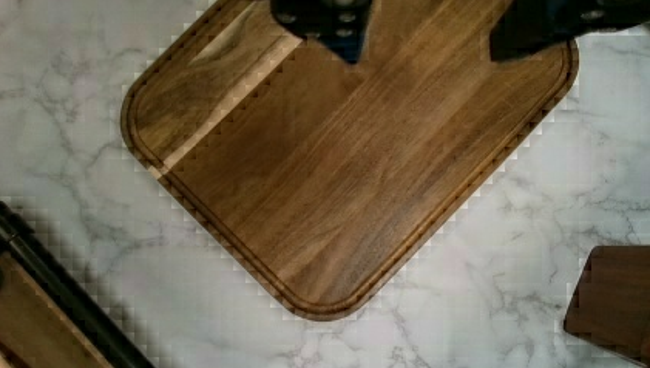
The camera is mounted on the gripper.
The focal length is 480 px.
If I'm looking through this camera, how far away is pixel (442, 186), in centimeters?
In this image, the depth of pixel (442, 186) is roughly 45.4 cm.
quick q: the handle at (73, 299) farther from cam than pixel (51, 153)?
No.
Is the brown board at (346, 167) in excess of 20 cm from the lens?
Yes.
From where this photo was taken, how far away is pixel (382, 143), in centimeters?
Looking through the camera, pixel (382, 143) is about 46.1 cm away.
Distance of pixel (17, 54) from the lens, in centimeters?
In this image, the depth of pixel (17, 54) is roughly 49.5 cm.
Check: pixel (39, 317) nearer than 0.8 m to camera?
Yes.
